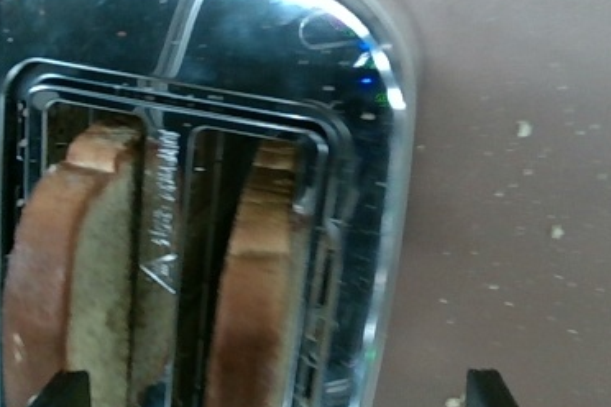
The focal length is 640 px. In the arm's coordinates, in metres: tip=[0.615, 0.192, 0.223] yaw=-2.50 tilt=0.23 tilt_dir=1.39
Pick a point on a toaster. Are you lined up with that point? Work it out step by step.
Toaster: pixel (222, 46)
Where the gripper would land: (292, 352)
Error right in the picture ~ -0.027 m
Error up in the picture ~ 0.083 m
Picture right, in the arm's axes = (cos(yaw), sin(yaw)) = (cos(-2.50), sin(-2.50)) = (-0.801, -0.598)
Picture up, in the arm's axes = (-sin(yaw), cos(yaw)) = (0.598, -0.801)
Move = error right * picture right + error up * picture up = -0.027 * (-0.801, -0.598) + 0.083 * (0.598, -0.801) = (0.071, -0.050) m
Target = tip + move = (0.615, 0.192) + (0.071, -0.050) = (0.686, 0.142) m
Length of the move = sqrt(0.071**2 + (-0.050)**2) = 0.087 m
Lined up (within 0.02 m)? 0.087 >= 0.02, so no
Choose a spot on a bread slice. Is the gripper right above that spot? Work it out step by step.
Bread slice: pixel (255, 324)
Where the gripper would land: (292, 352)
Error right in the picture ~ -0.009 m
Error up in the picture ~ 0.012 m
Picture right, in the arm's axes = (cos(yaw), sin(yaw)) = (cos(-2.50), sin(-2.50)) = (-0.801, -0.598)
Picture up, in the arm's axes = (-sin(yaw), cos(yaw)) = (0.598, -0.801)
Move = error right * picture right + error up * picture up = -0.009 * (-0.801, -0.598) + 0.012 * (0.598, -0.801) = (0.014, -0.004) m
Target = tip + move = (0.615, 0.192) + (0.014, -0.004) = (0.629, 0.188) m
Length of the move = sqrt(0.014**2 + (-0.004)**2) = 0.015 m
Lined up (within 0.02 m)? 0.015 < 0.02, so yes
